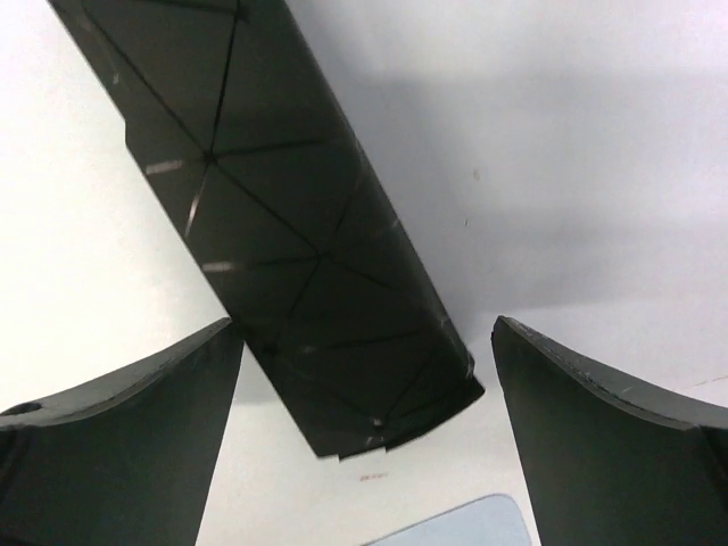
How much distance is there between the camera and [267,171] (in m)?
0.121

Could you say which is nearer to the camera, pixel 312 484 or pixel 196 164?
pixel 196 164

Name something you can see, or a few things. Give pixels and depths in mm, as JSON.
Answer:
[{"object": "case", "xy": [308, 229], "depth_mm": 126}, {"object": "light blue cloth", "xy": [462, 526], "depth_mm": 179}]

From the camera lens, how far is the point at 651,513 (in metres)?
0.068

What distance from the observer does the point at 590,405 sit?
8.4cm

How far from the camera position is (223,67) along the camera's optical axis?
11.3cm

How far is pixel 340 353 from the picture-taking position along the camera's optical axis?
0.137 metres

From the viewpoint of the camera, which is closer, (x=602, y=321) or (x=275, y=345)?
(x=275, y=345)

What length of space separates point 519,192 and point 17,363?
18.4 cm

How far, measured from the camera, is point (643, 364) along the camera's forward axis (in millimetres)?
173

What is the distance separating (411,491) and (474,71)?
0.514 feet

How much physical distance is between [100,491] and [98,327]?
9.5 cm

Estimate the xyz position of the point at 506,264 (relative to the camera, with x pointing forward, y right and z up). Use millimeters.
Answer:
(160, 50, 4)

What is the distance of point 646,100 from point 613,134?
16mm

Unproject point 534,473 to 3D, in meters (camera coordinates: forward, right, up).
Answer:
(0.113, 0.042, -0.051)

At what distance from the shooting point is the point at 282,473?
168 mm

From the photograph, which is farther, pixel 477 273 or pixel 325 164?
pixel 477 273

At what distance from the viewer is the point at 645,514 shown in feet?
0.229
